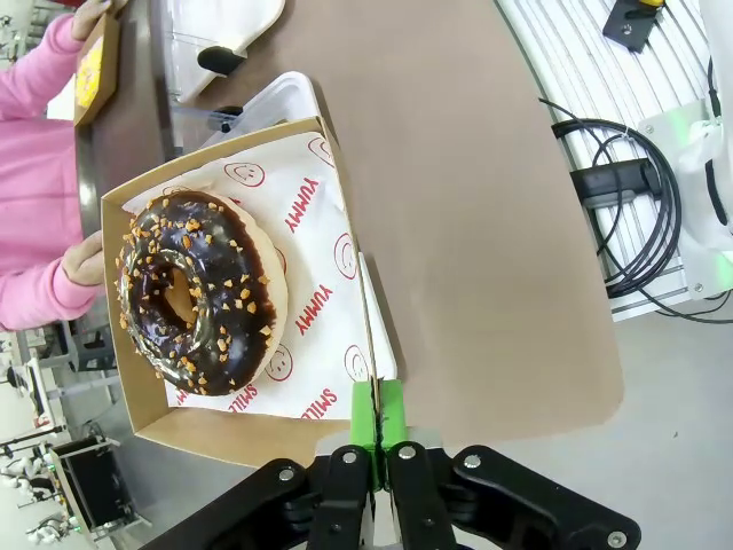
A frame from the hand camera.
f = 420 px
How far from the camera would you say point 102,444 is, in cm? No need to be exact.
388 cm

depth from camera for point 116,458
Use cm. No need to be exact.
380 cm

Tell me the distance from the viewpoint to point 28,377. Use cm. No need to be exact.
246 cm

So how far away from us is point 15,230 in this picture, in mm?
580 mm

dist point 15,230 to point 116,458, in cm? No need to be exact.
442 cm

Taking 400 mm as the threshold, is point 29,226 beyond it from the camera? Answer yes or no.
yes

